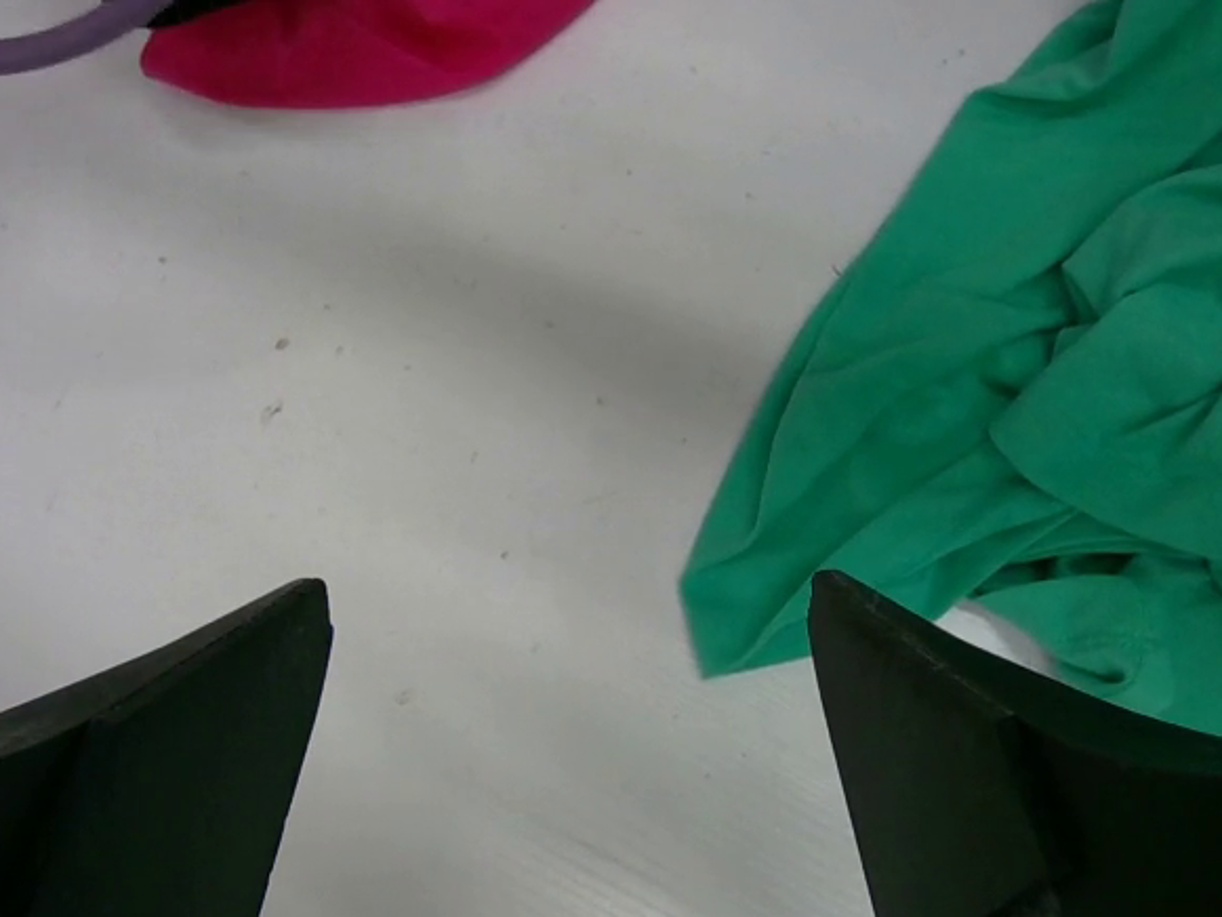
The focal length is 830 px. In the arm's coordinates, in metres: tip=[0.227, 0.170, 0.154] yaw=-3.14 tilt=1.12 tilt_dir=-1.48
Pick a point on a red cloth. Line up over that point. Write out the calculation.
Red cloth: pixel (371, 38)
Going straight down, the gripper lands at: (657, 637)
Error right in the image ~ -0.105 m
Error up in the image ~ 0.235 m
Image right, in the arm's axes = (cos(yaw), sin(yaw)) = (cos(-3.14), sin(-3.14)) = (-1.000, -0.002)
Image up, in the arm's axes = (-sin(yaw), cos(yaw)) = (0.002, -1.000)
Move = error right * image right + error up * image up = -0.105 * (-1.000, -0.002) + 0.235 * (0.002, -1.000) = (0.105, -0.235) m
Goal = tip + move = (0.227, 0.170) + (0.105, -0.235) = (0.332, -0.065) m
Distance to move = sqrt(0.105**2 + (-0.235)**2) = 0.257 m
Lined up before the move (within 0.02 m)? 0.257 >= 0.02, so no
